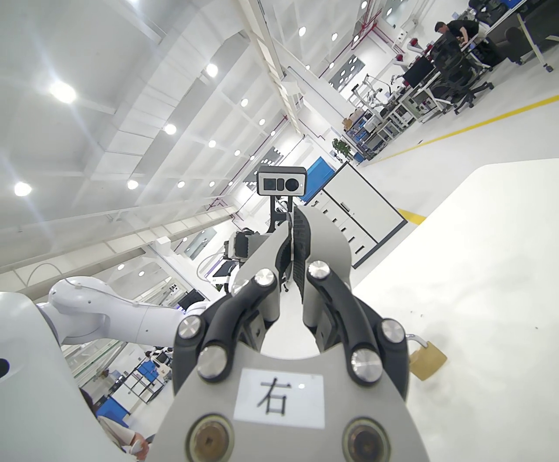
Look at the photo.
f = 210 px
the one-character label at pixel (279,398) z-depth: 0.05 m
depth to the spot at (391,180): 3.80 m
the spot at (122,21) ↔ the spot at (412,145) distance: 5.13 m
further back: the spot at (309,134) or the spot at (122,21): the spot at (309,134)
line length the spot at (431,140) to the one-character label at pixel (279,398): 4.67 m
